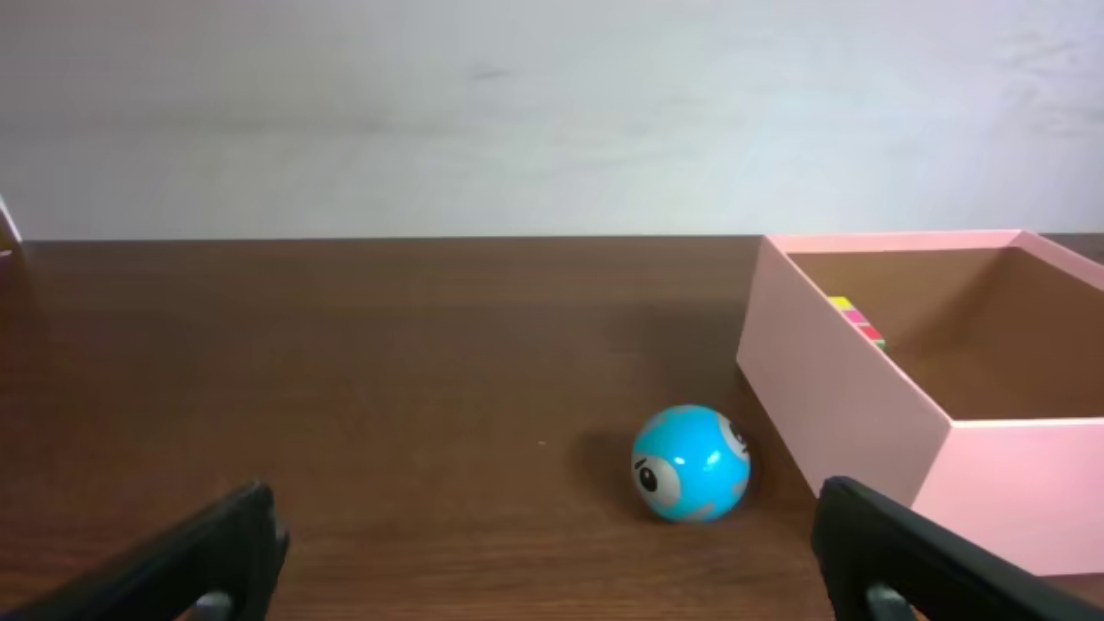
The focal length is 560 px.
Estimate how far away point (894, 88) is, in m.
0.56
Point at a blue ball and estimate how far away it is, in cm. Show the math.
Position in the image: (692, 463)
Opposite edges: (632, 464), (749, 464)
Span in the image = 749 - 632 = 117 px
Physical span: about 5.6 cm
Distance = focal length * physical span / span in the image = 560 * 5.6 / 117 = 26.8 cm
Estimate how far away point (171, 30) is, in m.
0.51
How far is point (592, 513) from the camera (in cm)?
29.9
